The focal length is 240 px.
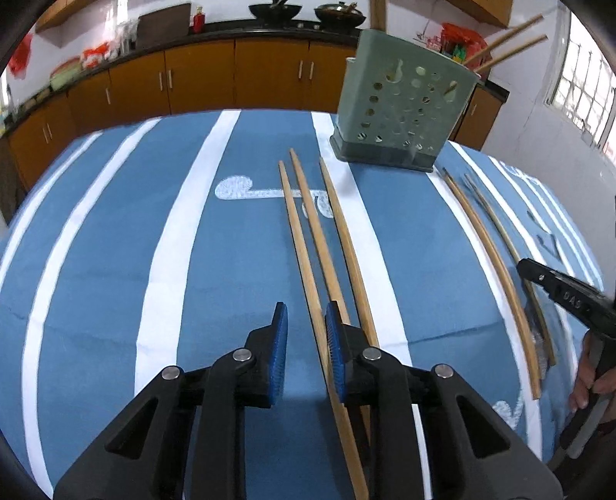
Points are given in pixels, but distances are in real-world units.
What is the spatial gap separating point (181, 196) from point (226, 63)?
3.967 feet

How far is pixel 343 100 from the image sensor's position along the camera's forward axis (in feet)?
0.703

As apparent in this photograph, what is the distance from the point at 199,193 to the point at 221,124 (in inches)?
5.88

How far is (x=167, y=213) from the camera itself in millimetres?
168

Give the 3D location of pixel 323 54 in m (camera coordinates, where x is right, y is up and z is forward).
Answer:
(0.084, 1.037, 0.940)

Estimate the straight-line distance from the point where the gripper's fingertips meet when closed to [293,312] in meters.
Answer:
0.009

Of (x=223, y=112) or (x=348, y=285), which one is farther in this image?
(x=223, y=112)

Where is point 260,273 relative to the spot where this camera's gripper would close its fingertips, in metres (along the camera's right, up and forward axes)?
(-0.029, 0.020, 0.016)

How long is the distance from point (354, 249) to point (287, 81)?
128.2 centimetres

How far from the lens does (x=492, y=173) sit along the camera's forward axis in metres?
0.327

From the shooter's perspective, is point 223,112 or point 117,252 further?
point 223,112

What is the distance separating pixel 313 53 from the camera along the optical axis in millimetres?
932

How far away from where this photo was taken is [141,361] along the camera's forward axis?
0.326ft

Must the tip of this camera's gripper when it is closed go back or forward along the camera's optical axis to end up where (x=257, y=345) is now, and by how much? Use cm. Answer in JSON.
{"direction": "back", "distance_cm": 5.0}

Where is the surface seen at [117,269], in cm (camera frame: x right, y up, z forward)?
(-13.6, -1.4, 13.1)

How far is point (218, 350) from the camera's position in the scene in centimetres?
11.3

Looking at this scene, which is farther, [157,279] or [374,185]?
[374,185]

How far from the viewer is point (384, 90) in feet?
0.577

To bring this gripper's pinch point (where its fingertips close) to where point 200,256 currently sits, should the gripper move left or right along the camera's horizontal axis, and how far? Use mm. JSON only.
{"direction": "left", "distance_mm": 71}

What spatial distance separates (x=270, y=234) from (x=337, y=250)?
49 millimetres

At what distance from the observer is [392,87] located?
6.81 inches

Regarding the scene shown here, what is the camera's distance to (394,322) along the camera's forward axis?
137 mm

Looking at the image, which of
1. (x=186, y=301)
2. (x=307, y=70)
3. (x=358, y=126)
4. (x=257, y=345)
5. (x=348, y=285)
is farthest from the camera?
(x=307, y=70)

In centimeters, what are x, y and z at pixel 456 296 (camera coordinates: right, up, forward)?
(11.3, -3.5, 15.4)

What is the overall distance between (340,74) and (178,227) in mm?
1336

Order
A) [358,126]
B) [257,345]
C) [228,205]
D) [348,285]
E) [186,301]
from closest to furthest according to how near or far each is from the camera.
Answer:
[257,345], [186,301], [348,285], [228,205], [358,126]

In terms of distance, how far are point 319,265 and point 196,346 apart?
0.300ft
